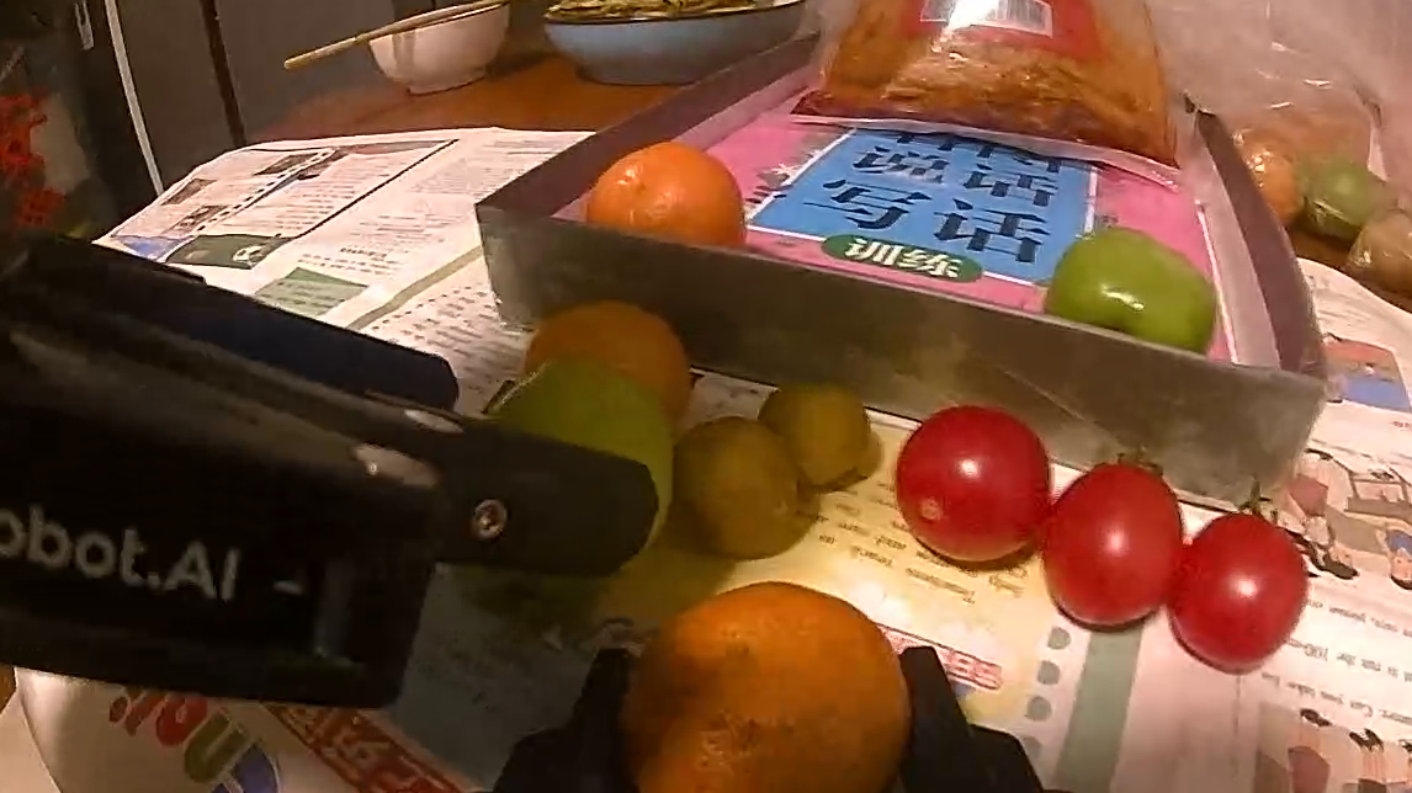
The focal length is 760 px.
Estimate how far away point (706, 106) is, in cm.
30.0
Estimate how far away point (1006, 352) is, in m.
0.155
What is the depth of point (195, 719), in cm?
11.7
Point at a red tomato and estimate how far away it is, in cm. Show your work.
Location: (973, 472)
Edges: (973, 405), (973, 563)
Apparent size = 563 - 405 = 158 px
Actual size ≈ 3.1 cm
Distance from the camera = focal length * actual size / apparent size = 760 * 3.1 / 158 = 14.9 cm
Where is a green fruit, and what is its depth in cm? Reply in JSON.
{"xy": [1118, 277], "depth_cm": 15.3}
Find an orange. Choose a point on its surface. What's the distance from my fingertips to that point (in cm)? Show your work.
Where the fingertips would meet: at (778, 682), depth ≈ 12.9 cm
Orange: at (768, 700), depth ≈ 9.1 cm
Forward = object depth - fingertip depth = 9.1 - 12.9 = -3.8 cm
Right of the fingertips ≈ -0.2 cm
Down from the fingertips ≈ -0.8 cm
Total distance = sqrt(forward^2 + right^2 + down^2) = sqrt((-3.8)^2 + (-0.2)^2 + (-0.8)^2) = 3.9 cm
